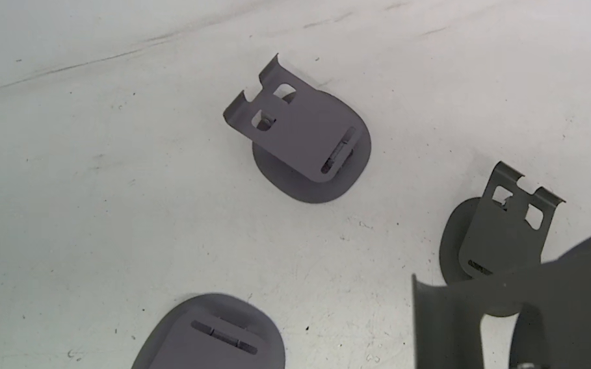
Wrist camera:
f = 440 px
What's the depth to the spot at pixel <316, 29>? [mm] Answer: 361mm
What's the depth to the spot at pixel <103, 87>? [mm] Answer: 338mm
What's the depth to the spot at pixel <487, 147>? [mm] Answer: 339mm
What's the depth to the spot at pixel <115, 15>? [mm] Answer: 354mm
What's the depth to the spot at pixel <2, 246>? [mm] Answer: 307mm
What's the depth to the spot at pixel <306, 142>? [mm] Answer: 313mm
